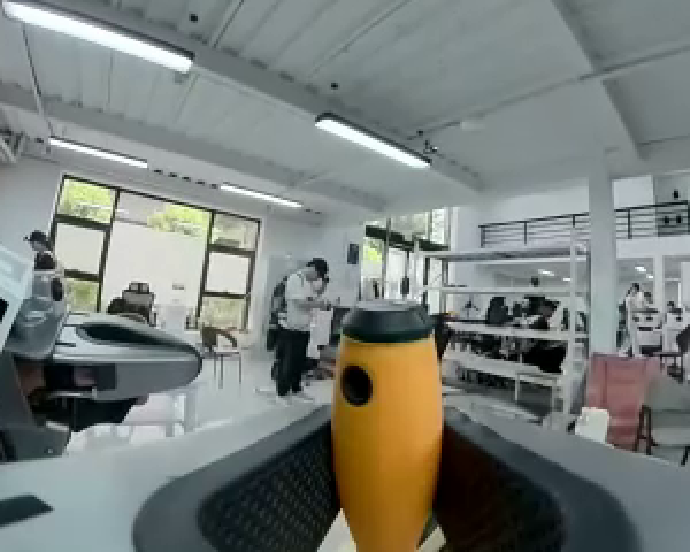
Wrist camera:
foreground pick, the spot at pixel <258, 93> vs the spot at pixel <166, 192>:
the spot at pixel <258, 93>
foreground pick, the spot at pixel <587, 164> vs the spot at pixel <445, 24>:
the spot at pixel <445, 24>
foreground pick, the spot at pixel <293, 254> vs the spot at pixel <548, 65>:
the spot at pixel <548, 65>
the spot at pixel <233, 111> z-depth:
3.26 m
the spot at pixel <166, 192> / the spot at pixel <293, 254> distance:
2.54 m
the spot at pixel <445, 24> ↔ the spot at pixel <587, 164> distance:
2.32 m
